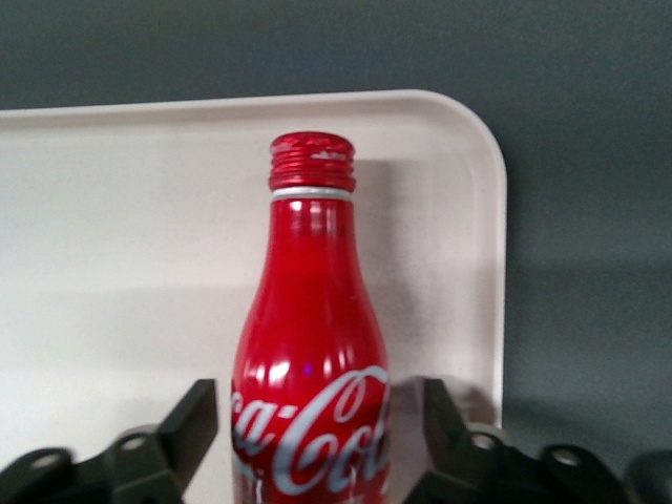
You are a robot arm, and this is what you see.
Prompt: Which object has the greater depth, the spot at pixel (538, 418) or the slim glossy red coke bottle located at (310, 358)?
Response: The spot at pixel (538, 418).

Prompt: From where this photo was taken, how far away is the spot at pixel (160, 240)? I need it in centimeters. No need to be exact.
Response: Around 19 centimeters.

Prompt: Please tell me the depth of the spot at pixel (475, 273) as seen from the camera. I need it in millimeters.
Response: Around 163 millimeters.

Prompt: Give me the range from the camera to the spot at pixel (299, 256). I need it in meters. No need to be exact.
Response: Around 0.13 meters.

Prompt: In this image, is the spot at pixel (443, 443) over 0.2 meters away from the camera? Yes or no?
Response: No.

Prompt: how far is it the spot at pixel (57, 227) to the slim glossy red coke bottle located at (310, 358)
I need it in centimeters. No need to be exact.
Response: Around 16 centimeters.

